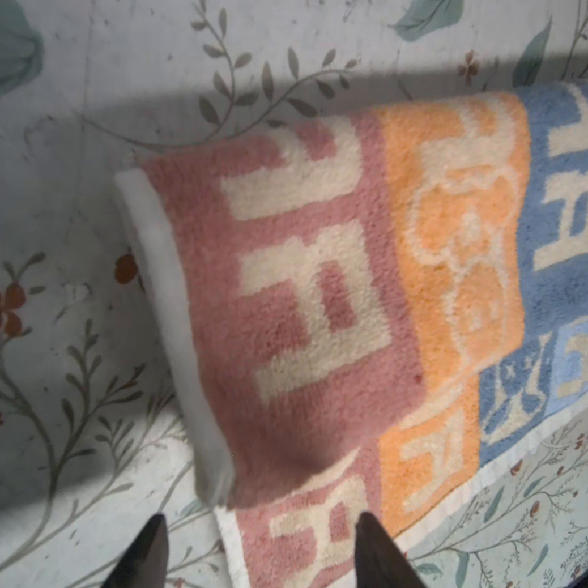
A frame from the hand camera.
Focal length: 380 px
### Where do I need to move, side to side and up and down, to be pointing at the towel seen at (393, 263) in mm? Count right and down as positive.
[38, -53]

### How far should the end effector advance along its axis to be level with the towel in mm?
39

